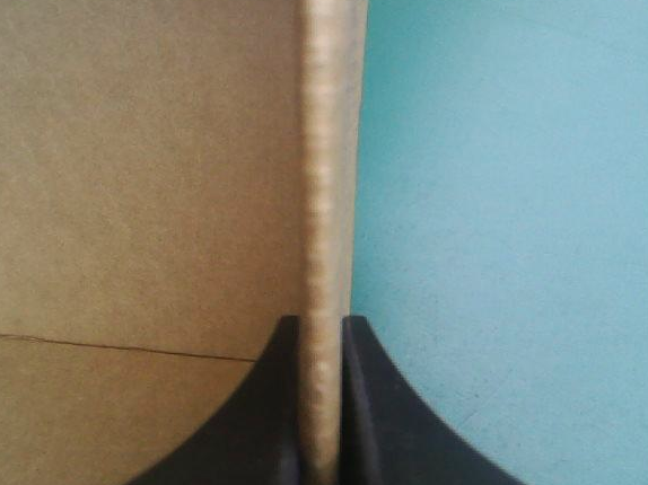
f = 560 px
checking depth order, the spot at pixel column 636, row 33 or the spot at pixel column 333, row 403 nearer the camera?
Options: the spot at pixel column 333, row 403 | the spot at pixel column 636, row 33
the spot at pixel column 333, row 403
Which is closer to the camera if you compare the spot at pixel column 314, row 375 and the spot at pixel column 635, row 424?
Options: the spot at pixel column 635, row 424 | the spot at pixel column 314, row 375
the spot at pixel column 314, row 375
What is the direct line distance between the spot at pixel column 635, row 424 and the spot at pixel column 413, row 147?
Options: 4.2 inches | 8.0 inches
8.0 inches
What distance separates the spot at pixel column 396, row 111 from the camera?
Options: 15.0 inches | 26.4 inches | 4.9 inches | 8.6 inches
15.0 inches
